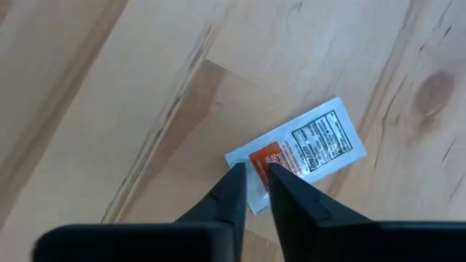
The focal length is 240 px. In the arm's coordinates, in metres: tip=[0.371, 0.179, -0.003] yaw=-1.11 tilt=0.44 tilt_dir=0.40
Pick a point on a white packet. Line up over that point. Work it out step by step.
White packet: at (313, 145)
Going straight down, the gripper lands at: (256, 170)
Offset right in the picture ≈ 0.027 m
Offset up in the picture ≈ 0.012 m
Picture right, in the arm's axes = (cos(yaw), sin(yaw)) = (cos(-1.11), sin(-1.11)) = (0.445, -0.896)
Picture up, in the arm's axes = (-sin(yaw), cos(yaw)) = (0.896, 0.445)
Move = offset right × picture right + offset up × picture up = 0.027 × (0.445, -0.896) + 0.012 × (0.896, 0.445) = (0.023, -0.019) m
Target = tip + move = (0.371, 0.179) + (0.023, -0.019) = (0.394, 0.160) m
Length of the move = √(0.023² + (-0.019)²) = 0.030 m
Lined up already (within 0.02 m)? 0.030 ≥ 0.02, so no
